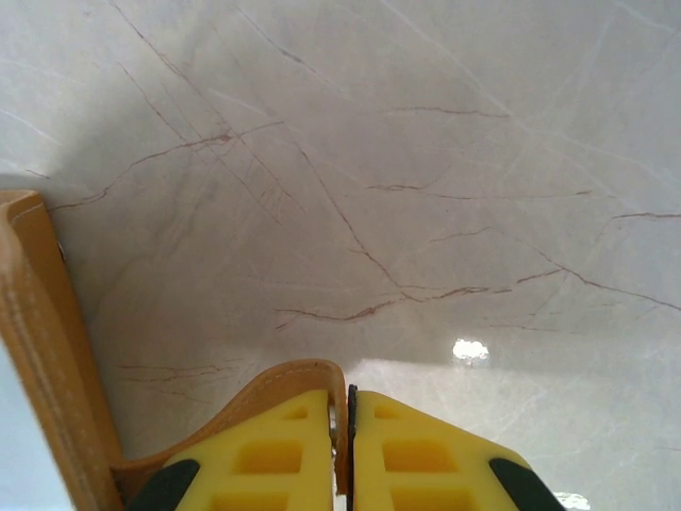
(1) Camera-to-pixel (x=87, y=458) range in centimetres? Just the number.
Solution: 9.4
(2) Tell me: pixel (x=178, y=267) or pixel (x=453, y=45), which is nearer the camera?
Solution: pixel (x=453, y=45)
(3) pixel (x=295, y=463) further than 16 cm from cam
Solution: Nope
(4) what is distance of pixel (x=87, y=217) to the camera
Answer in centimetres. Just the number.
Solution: 10.9
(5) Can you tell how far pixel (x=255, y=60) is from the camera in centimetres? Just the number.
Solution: 9.1
